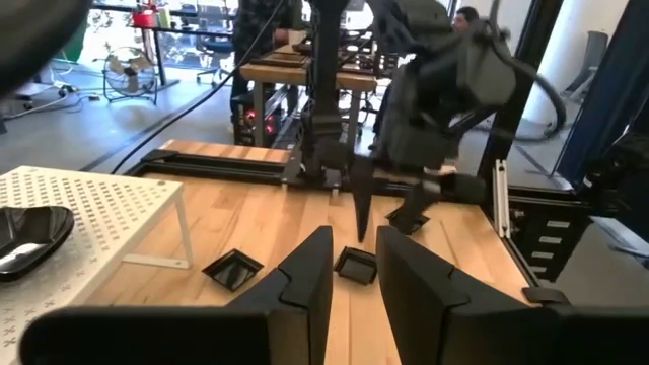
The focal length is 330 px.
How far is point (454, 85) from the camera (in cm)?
30.0
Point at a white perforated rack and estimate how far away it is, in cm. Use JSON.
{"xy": [118, 204], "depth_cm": 36.9}
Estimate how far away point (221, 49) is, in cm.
440.2
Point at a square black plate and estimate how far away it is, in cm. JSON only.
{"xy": [235, 268], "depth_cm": 47.1}
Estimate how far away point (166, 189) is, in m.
0.40
